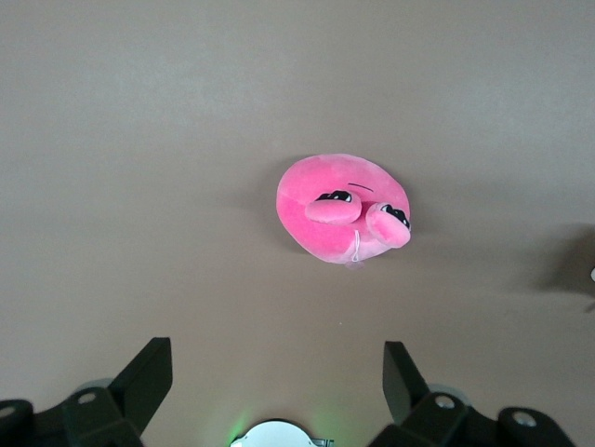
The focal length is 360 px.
What's the range from the camera to the pink toy?
[1] 56.8 cm [2] 40.1 cm [3] 20.1 cm [4] 28.4 cm
[2]
Do you know how wide the pink toy is?
[1] 18.9 cm [2] 54.8 cm [3] 32.2 cm
[1]
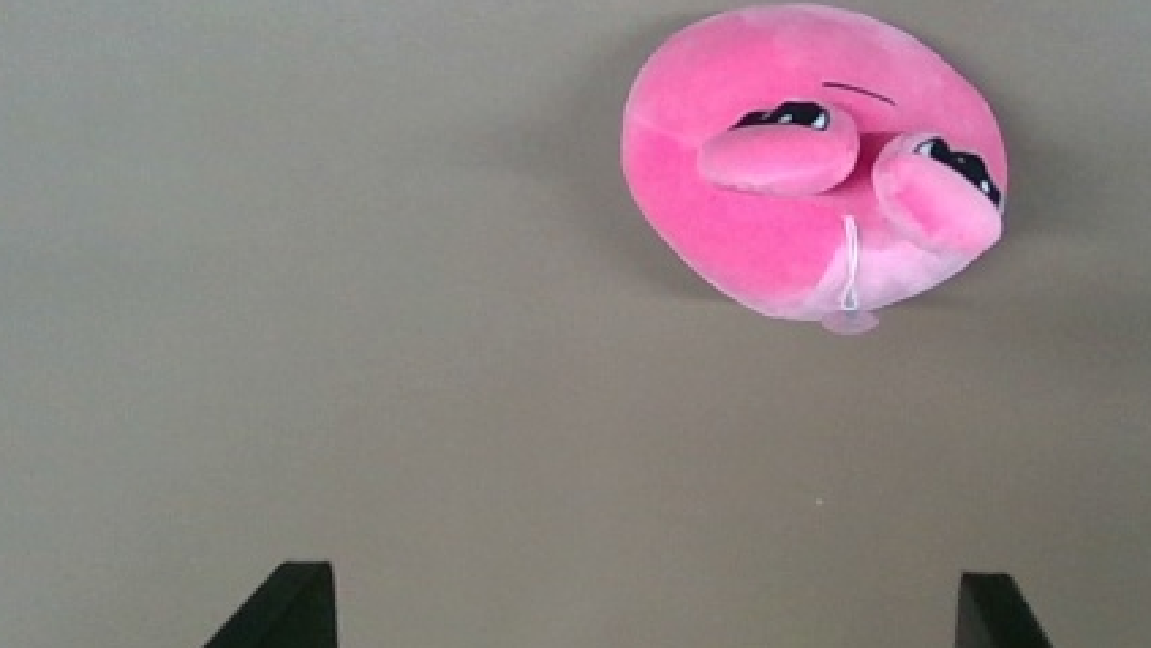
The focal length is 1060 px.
What's the range from the camera to the pink toy?
[1] 40.6 cm [2] 10.2 cm [3] 5.1 cm [4] 20.3 cm
[1]
